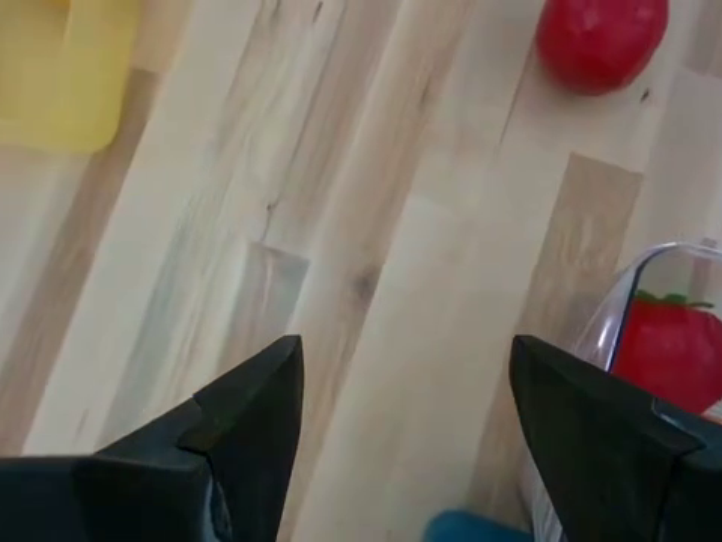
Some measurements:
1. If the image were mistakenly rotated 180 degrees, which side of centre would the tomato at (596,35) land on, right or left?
left
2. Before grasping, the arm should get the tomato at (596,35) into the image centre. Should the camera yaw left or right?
right
